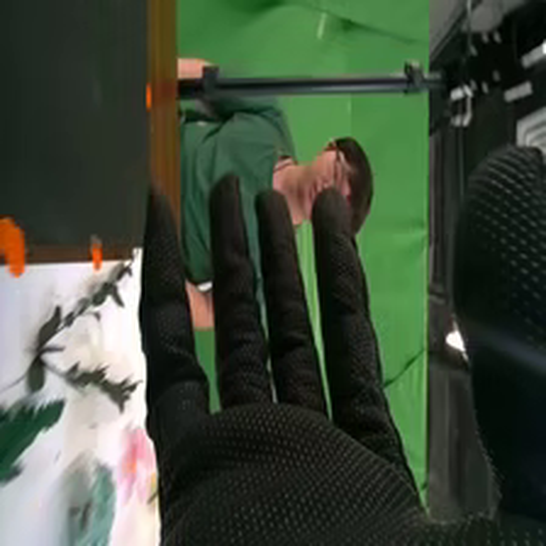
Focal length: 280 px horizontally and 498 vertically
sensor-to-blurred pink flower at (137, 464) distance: 32cm
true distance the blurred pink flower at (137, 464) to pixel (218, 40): 132cm
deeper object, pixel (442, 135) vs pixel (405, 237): Pixel (442, 135)
